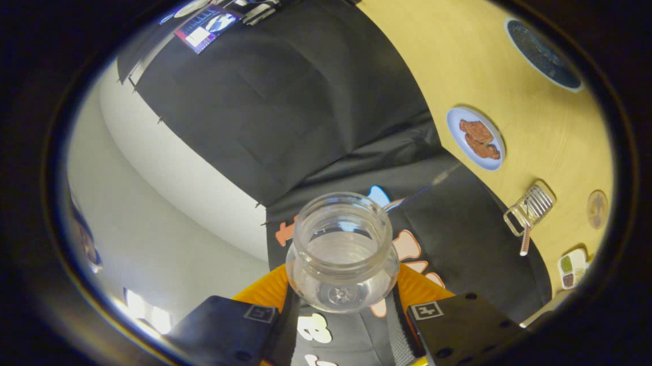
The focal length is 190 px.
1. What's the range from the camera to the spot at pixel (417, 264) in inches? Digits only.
23.2
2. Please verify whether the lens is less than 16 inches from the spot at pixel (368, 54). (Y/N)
N.
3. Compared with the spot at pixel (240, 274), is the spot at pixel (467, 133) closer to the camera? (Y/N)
Y.
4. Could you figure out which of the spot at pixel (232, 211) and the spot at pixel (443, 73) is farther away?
spot at pixel (232, 211)
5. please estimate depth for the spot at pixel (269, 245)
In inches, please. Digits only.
57.6
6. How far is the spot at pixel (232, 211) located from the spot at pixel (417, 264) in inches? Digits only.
92.1
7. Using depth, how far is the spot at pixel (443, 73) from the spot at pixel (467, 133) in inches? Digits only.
8.0
